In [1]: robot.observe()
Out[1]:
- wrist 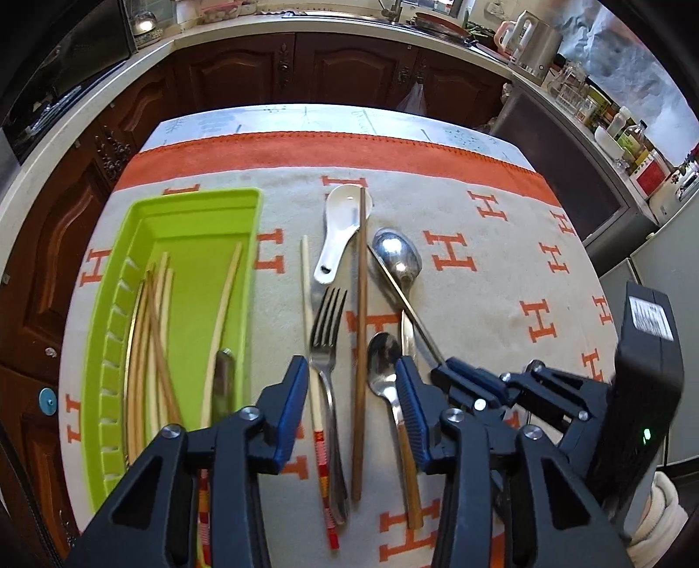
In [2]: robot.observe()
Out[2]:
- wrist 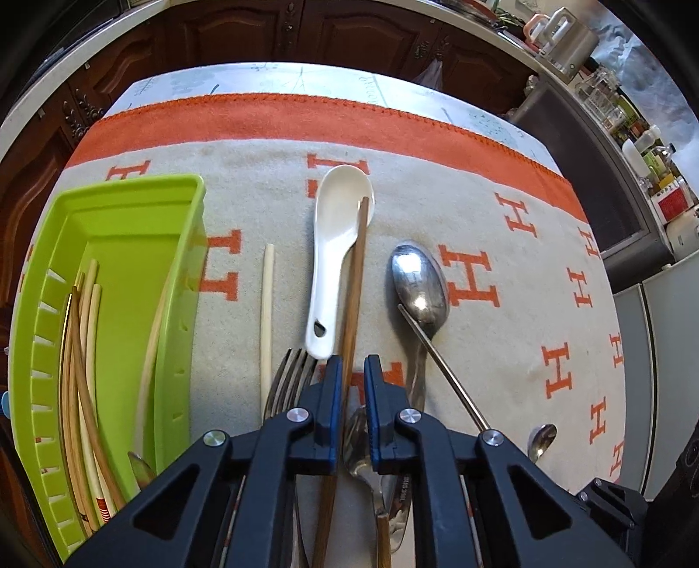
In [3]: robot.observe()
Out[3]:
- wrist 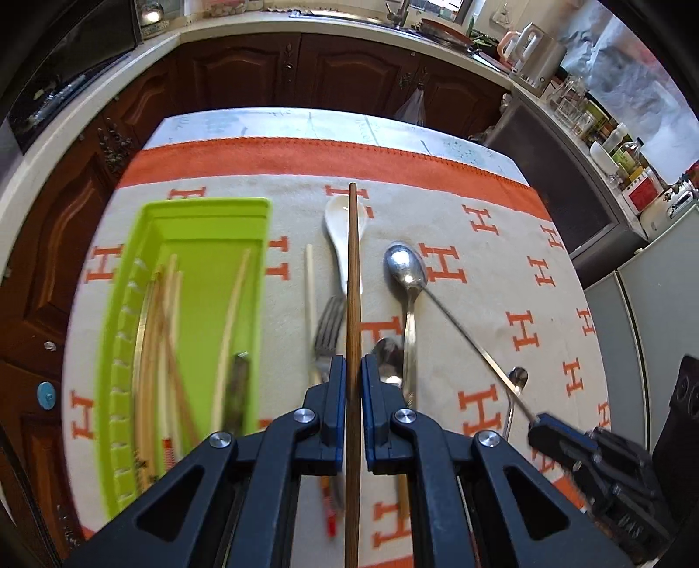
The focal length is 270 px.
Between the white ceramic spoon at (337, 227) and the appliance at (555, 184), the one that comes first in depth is the white ceramic spoon.
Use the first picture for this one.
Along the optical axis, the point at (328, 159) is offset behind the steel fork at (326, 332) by 8.8 cm.
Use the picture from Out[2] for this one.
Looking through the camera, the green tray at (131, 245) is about 12.7 cm away.
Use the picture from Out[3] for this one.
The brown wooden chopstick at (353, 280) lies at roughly 15.4 cm from the camera.
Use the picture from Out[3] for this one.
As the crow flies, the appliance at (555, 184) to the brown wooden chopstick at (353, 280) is 81.4 cm.
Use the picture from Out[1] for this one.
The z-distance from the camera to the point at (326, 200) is 23.0 cm.
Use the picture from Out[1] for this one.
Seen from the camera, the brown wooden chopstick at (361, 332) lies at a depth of 18.8 cm.
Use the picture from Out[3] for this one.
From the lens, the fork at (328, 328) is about 20.3 cm away.
